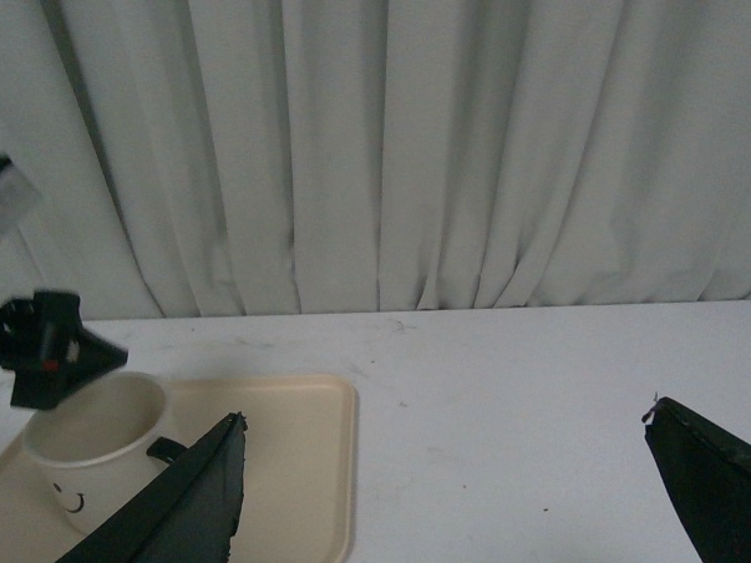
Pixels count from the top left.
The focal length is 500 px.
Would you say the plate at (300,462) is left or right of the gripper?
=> Left for the plate at (300,462).
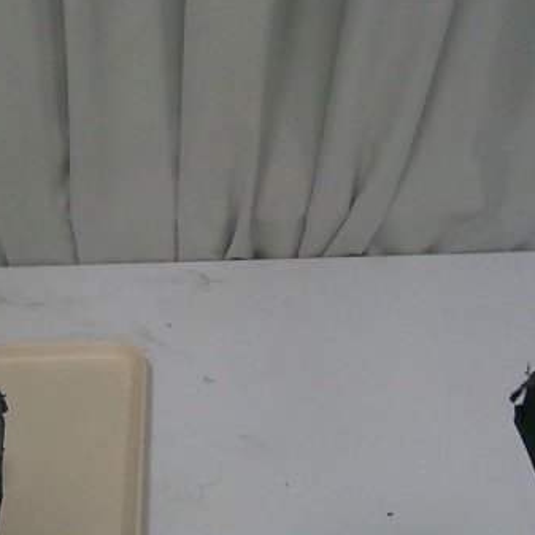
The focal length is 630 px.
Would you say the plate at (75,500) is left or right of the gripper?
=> Left for the plate at (75,500).
